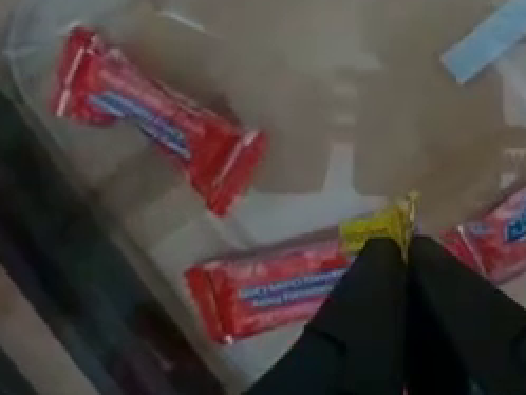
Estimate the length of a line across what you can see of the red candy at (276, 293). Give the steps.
Real span ≈ 1.9 cm
Edges: (265, 255), (285, 323)
Span in the image = sqrt((285 - 265)^2 + (323 - 255)^2) = 71 px
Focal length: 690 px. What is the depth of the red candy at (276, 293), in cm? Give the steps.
Depth = focal length * real span / span in the image = 690 * 1.9 / 71 = 18.5 cm
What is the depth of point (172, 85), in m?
0.19
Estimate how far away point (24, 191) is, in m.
0.19
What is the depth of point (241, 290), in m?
0.18
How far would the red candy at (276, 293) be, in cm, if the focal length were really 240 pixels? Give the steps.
Depth = focal length * real span / span in the image = 240 * 1.9 / 71 = 6.4 cm
